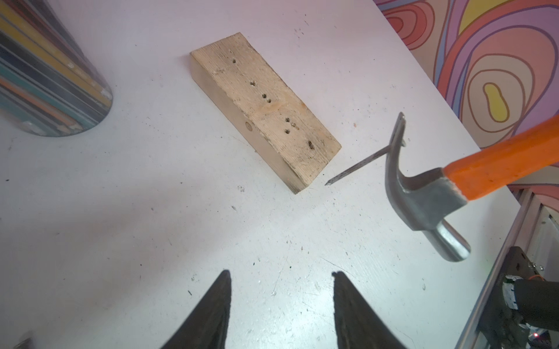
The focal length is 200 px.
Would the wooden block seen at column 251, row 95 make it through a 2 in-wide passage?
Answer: no
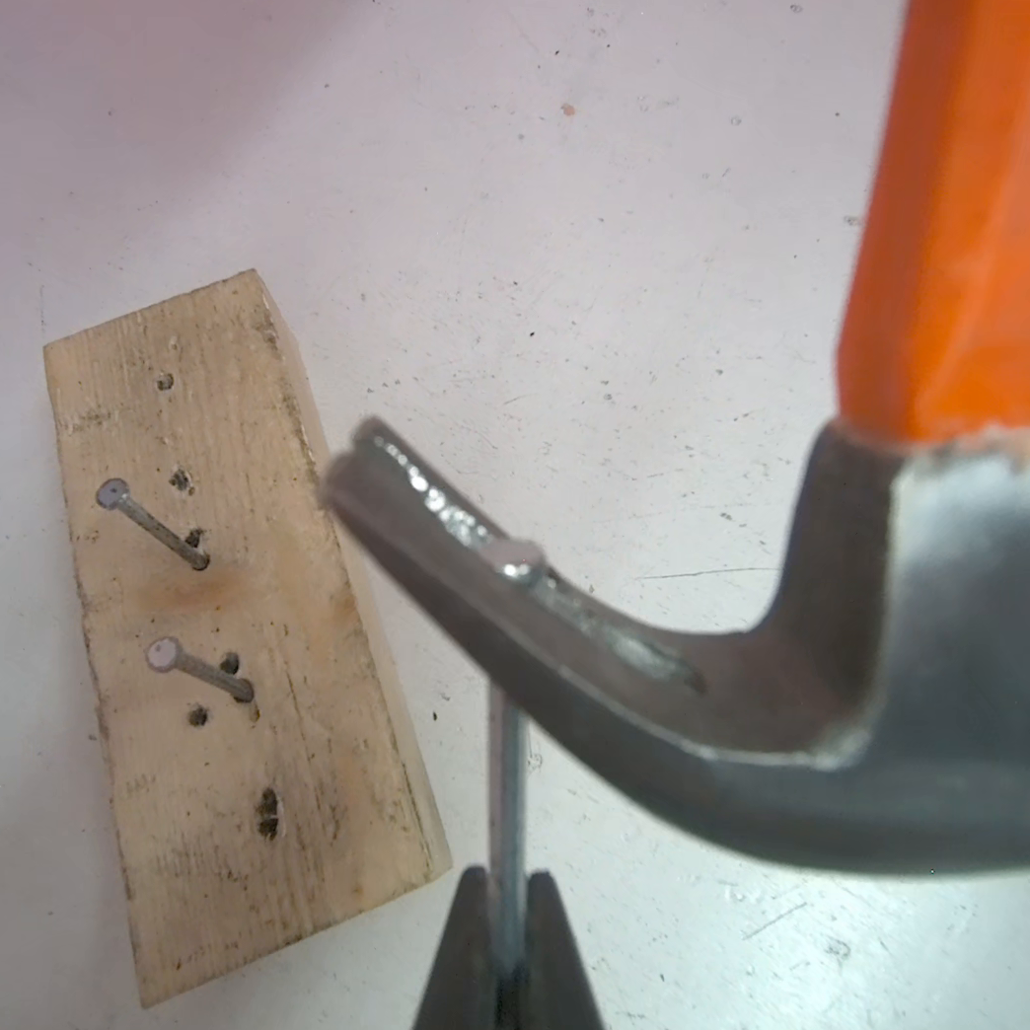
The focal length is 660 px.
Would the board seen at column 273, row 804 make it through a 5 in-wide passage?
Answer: yes
